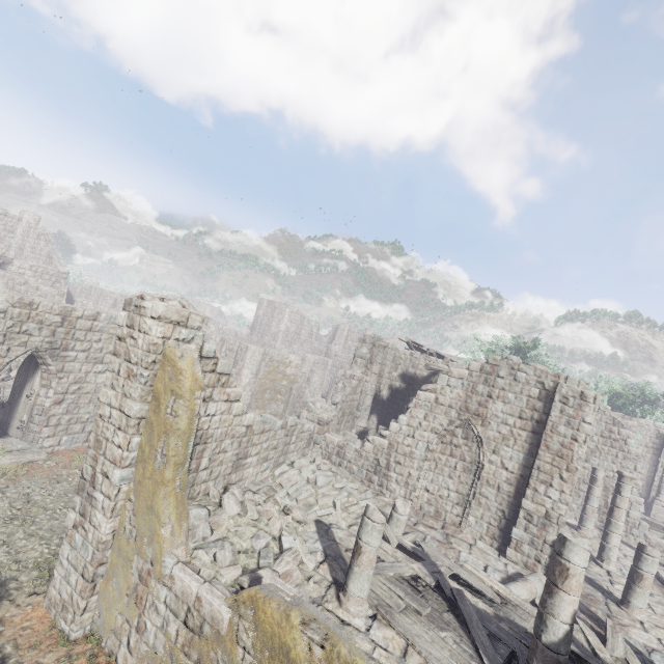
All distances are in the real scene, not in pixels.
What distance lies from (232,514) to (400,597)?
15.4 feet

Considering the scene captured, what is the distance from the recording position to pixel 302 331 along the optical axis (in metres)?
47.3

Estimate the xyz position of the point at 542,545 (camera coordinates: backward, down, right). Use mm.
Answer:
(-11398, 7320, 7213)

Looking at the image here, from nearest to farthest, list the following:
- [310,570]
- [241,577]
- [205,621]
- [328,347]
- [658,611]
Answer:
[205,621] → [241,577] → [310,570] → [658,611] → [328,347]

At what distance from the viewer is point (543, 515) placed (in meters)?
11.5

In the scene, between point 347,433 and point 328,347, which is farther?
point 328,347

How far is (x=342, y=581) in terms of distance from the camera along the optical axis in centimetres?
839

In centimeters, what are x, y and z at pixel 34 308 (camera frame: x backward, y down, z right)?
(-1277, -90, -1143)

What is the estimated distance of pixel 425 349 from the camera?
81.9 feet

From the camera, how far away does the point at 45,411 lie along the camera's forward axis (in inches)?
546

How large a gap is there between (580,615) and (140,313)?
48.0 feet

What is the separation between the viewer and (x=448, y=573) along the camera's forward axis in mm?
9492

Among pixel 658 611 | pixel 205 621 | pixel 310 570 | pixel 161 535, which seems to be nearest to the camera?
pixel 205 621

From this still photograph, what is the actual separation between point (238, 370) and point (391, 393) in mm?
11520

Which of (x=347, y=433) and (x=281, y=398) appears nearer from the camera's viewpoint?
(x=347, y=433)

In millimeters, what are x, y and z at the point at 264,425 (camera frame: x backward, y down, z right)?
(-12422, 3513, -2543)

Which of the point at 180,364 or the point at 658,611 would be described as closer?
the point at 180,364

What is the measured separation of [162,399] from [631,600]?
1539 centimetres

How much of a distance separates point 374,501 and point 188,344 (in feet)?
31.8

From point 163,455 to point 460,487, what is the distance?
11.3 metres

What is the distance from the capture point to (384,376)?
76.4 ft

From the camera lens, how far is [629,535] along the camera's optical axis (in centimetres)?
1811

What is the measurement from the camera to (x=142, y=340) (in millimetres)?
7320
